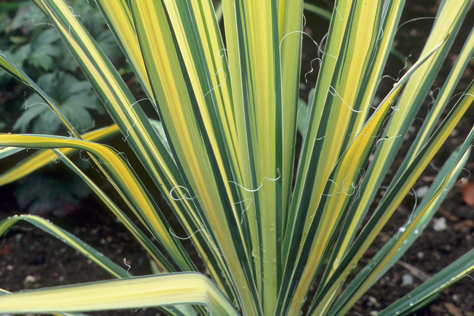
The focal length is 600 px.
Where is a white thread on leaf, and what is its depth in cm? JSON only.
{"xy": [260, 185], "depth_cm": 46.5}
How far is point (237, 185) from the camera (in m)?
0.488
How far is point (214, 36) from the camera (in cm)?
46.7
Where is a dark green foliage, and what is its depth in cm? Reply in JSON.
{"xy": [64, 100], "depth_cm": 74.2}
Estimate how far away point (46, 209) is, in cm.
74.1
